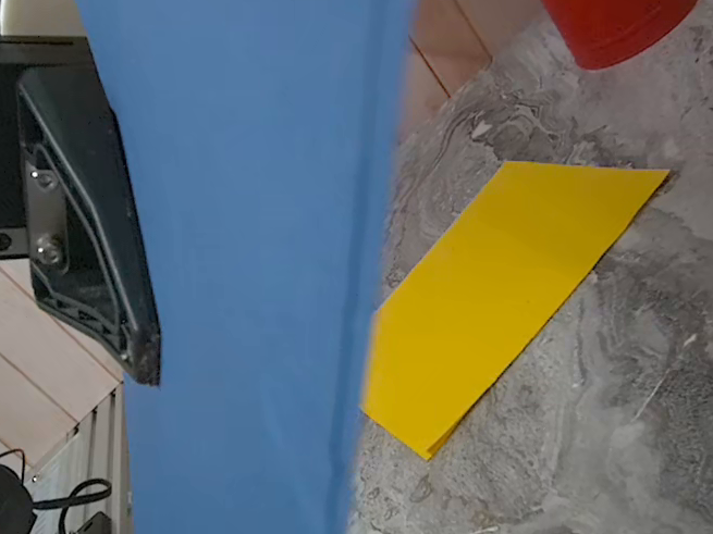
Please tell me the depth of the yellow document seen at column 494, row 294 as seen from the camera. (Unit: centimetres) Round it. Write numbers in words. forty-eight centimetres
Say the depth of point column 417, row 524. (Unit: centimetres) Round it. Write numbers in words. thirty-nine centimetres
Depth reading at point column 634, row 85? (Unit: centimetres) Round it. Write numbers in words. fifty-five centimetres
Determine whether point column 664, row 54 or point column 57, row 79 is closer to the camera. point column 57, row 79
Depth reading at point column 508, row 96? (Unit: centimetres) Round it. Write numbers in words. sixty-six centimetres
